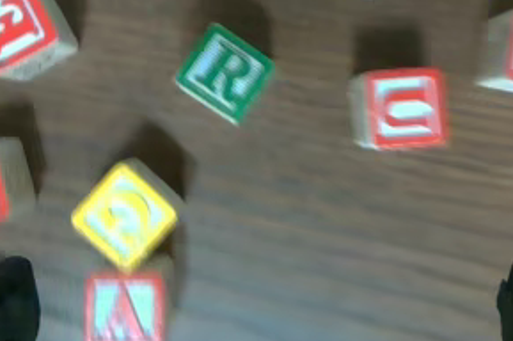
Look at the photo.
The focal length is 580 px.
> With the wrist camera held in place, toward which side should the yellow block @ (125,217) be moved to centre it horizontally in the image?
Right.
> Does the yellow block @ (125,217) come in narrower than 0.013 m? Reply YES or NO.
NO.
